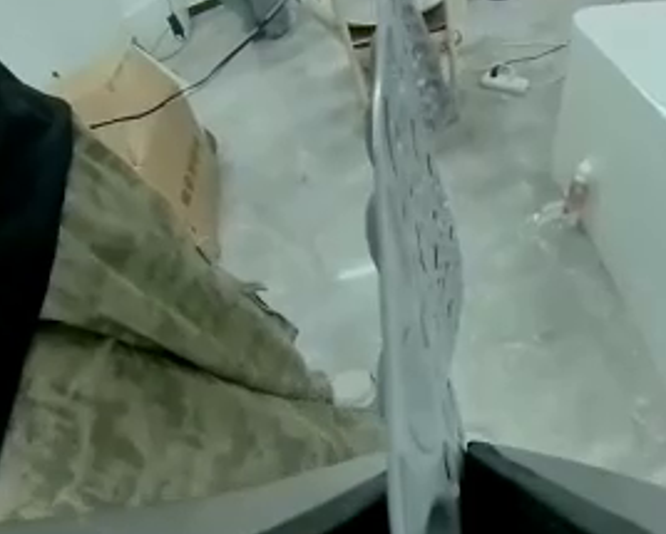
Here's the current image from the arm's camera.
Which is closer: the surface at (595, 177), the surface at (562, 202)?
the surface at (595, 177)
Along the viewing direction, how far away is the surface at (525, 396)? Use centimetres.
around 87.9 centimetres
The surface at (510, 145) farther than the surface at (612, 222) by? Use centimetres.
around 42.0 centimetres
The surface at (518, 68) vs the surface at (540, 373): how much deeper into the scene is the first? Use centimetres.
around 53.6 centimetres
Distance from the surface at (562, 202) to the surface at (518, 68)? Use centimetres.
around 77.8 centimetres
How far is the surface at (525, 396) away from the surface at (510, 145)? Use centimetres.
around 91.1 centimetres
